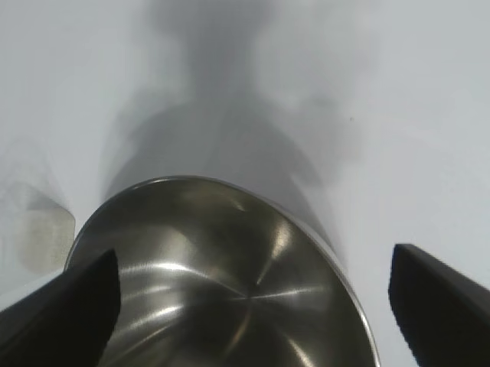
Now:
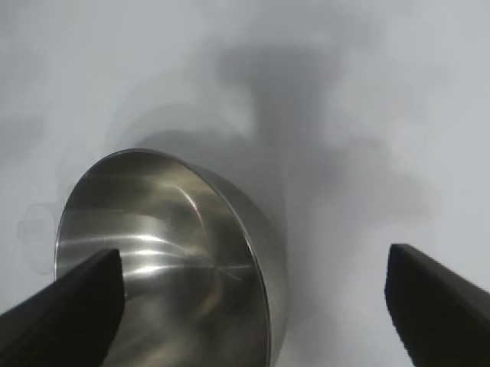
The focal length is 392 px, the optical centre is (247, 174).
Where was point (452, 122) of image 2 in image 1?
[452, 194]
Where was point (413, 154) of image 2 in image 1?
[411, 219]
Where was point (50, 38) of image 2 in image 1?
out of view
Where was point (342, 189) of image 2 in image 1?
[335, 242]
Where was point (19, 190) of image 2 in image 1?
out of view
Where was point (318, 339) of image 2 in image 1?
out of view
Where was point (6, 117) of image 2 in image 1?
out of view
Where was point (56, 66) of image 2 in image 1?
out of view
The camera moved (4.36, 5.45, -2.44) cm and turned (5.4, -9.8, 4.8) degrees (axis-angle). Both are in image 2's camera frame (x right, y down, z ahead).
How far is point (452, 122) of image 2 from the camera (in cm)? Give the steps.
In image 1: (452, 194)
Lens distortion: small
Corrected for the turn = (452, 194) rotated by (-5.4, 9.8, -4.8) degrees = (552, 213)
Parallax in x = 552 − 452 = 100 px
Pixels from centre = 552 − 247 = 305 px
Depth = (focal length × move right − pixels from centre × move ahead) / parallax = (392 × 4.36 − 305 × (-2.44)) / 100 = (1709.12 − (-744.2)) / 100 = 2453.32 / 100 = 24.5 cm
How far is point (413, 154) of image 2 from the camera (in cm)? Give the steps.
In image 1: (411, 219)
Lens distortion: small
Corrected for the turn = (411, 219) rotated by (-5.4, 9.8, -4.8) degrees = (505, 245)
Parallax in x = 505 − 413 = 92 px
Pixels from centre = 505 − 247 = 258 px
Depth = (focal length × move right − pixels from centre × move ahead) / parallax = (392 × 4.36 − 258 × (-2.44)) / 92 = (1709.12 − (-629.52)) / 92 = 2338.64 / 92 = 25.4 cm
